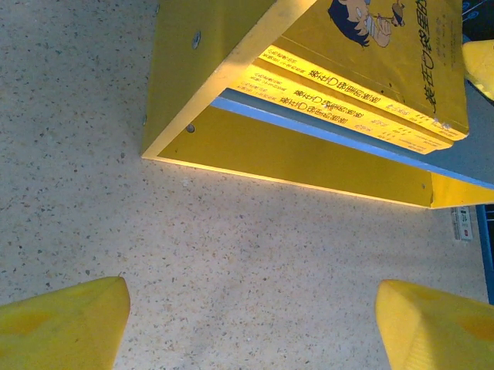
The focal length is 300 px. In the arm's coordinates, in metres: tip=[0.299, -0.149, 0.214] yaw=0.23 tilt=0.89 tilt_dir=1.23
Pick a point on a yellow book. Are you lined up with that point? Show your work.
Yellow book: at (266, 81)
Where the gripper would land, going straight down: (122, 270)
Error right in the picture ≈ 0.033 m
Error up in the picture ≈ 0.105 m
Picture right, in the arm's axes = (cos(yaw), sin(yaw)) = (cos(0.23), sin(0.23)) = (0.974, 0.228)
Picture up, in the arm's axes = (-sin(yaw), cos(yaw)) = (-0.228, 0.974)
Move = error right × picture right + error up × picture up = 0.033 × (0.974, 0.228) + 0.105 × (-0.228, 0.974) = (0.008, 0.110) m
New position = tip + move = (0.299, -0.149) + (0.008, 0.110) = (0.307, -0.039) m
Distance to move = √(0.008² + 0.110²) = 0.110 m
Lined up (within 0.02 m)? 0.110 ≥ 0.02, so no
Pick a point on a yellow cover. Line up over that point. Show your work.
Yellow cover: at (388, 53)
Where the gripper would land, going straight down: (122, 270)
Error right in the picture ≈ 0.116 m
Error up in the picture ≈ 0.142 m
Picture right, in the arm's axes = (cos(yaw), sin(yaw)) = (cos(0.23), sin(0.23)) = (0.974, 0.228)
Picture up, in the arm's axes = (-sin(yaw), cos(yaw)) = (-0.228, 0.974)
Move = error right × picture right + error up × picture up = 0.116 × (0.974, 0.228) + 0.142 × (-0.228, 0.974) = (0.081, 0.165) m
New position = tip + move = (0.299, -0.149) + (0.081, 0.165) = (0.380, 0.016) m
Distance to move = √(0.081² + 0.165²) = 0.184 m
Lined up to begin with (within 0.02 m)? 0.184 ≥ 0.02, so no
